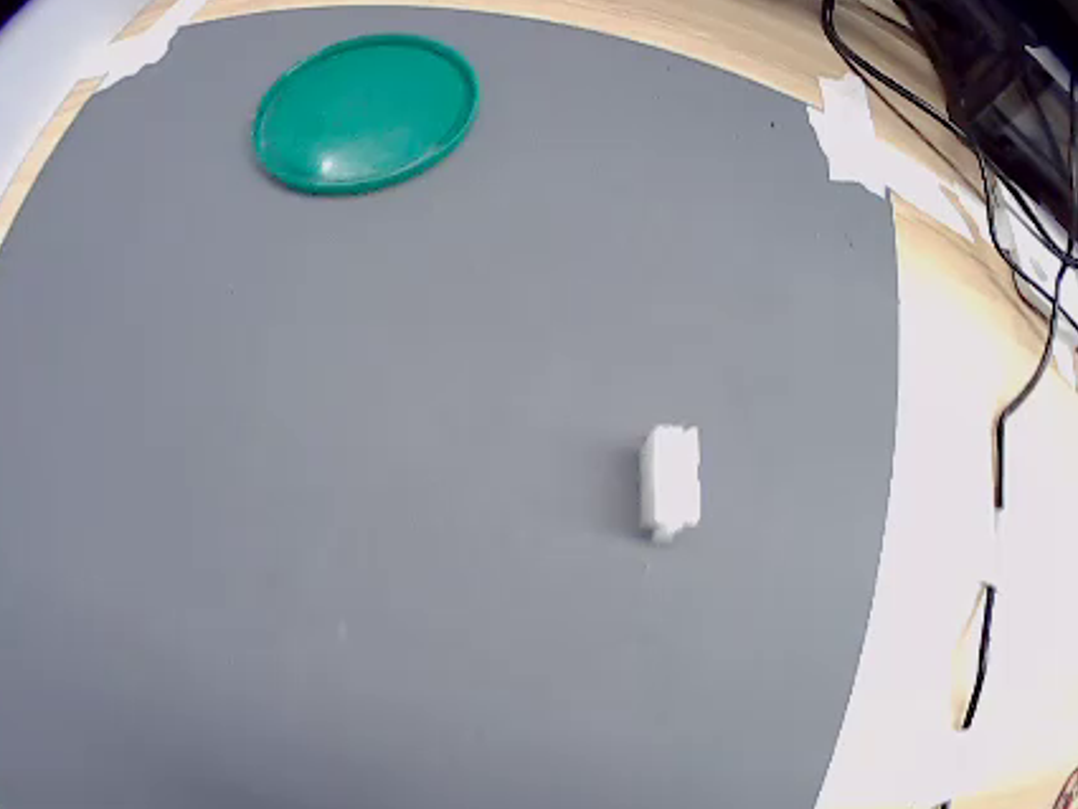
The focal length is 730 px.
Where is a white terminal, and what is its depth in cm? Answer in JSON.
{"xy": [670, 485], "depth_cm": 19.0}
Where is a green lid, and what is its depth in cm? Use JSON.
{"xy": [366, 112], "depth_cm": 21.6}
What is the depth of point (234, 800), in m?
0.193
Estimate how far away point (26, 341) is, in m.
0.203
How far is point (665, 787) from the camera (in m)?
0.202
